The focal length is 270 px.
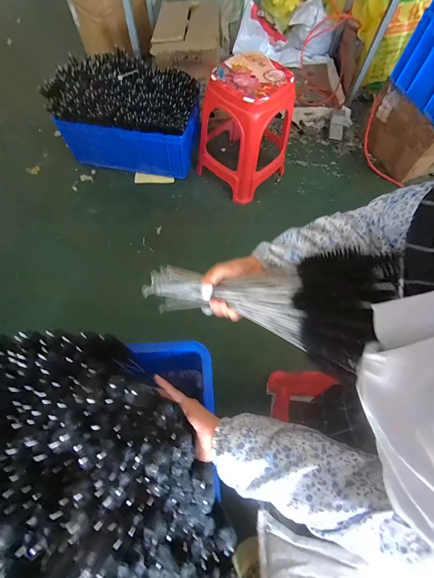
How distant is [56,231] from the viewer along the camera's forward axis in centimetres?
125.6

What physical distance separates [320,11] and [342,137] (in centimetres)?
69.8

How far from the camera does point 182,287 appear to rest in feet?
1.398

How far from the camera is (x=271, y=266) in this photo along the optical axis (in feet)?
1.252

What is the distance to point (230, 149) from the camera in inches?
56.81

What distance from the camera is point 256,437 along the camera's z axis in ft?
1.020

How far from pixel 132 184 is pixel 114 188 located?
9.4 centimetres

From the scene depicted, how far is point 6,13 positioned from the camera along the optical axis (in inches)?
68.94

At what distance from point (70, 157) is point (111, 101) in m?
0.452

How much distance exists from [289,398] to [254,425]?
518 millimetres

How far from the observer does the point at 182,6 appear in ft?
4.857

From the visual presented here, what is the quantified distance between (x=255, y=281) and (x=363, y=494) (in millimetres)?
248

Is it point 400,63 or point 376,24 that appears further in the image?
point 376,24

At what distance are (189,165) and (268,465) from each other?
4.189 feet

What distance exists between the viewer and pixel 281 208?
1.304m

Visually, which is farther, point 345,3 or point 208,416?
point 345,3

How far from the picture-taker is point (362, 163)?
1.437 meters

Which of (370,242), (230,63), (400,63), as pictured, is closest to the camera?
(370,242)

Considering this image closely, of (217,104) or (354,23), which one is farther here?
(354,23)

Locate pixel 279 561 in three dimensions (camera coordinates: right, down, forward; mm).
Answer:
(84, 366, 362)

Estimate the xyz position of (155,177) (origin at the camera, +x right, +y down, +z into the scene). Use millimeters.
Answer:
(-316, -570, 1375)

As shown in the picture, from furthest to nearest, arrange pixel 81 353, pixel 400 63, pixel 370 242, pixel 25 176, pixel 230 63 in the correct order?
1. pixel 25 176
2. pixel 400 63
3. pixel 230 63
4. pixel 81 353
5. pixel 370 242

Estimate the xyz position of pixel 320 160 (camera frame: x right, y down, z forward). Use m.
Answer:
(0.550, -0.683, 1.427)
